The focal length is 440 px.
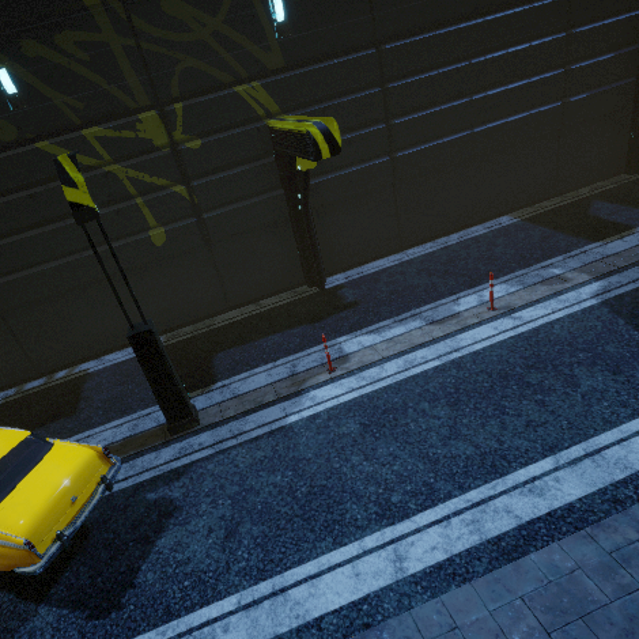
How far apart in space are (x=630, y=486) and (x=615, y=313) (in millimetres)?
4508

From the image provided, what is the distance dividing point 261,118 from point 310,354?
646cm

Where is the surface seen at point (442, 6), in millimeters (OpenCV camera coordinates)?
(3264, -8472, 11975)

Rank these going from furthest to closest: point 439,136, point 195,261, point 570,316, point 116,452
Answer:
point 439,136, point 195,261, point 570,316, point 116,452

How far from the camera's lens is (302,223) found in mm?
12536

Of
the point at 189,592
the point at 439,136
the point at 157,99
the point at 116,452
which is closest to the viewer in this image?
the point at 189,592

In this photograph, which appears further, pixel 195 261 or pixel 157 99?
pixel 195 261

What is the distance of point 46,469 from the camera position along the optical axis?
246 inches

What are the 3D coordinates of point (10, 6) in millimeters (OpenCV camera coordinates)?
(-6619, -6688, 8671)

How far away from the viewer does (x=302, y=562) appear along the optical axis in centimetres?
618

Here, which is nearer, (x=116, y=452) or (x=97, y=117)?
(x=116, y=452)

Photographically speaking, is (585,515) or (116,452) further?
(116,452)

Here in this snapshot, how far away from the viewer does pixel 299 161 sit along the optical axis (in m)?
10.5

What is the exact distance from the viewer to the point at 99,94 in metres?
10.0

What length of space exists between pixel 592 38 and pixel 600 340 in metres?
10.3

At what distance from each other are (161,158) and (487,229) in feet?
34.0

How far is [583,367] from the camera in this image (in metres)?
8.45

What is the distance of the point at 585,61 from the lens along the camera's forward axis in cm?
1399

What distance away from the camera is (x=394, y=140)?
12.9m

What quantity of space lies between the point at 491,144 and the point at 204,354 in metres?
10.9

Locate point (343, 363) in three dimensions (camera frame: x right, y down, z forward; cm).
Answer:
(49, 100, 993)

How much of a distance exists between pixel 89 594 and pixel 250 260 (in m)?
9.14

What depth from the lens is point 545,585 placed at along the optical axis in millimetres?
5455
